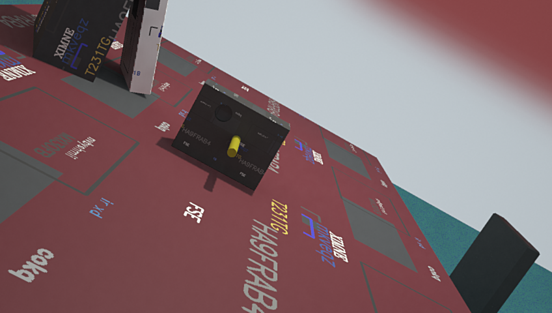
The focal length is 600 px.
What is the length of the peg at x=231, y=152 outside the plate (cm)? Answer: 4.4
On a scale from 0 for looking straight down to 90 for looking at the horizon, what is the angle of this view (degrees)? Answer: 77
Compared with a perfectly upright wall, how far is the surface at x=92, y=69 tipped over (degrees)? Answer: 0
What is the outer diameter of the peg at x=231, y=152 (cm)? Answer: 0.7
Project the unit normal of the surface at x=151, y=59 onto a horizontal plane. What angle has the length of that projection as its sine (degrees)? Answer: 90
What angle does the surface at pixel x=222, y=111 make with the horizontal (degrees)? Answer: 90
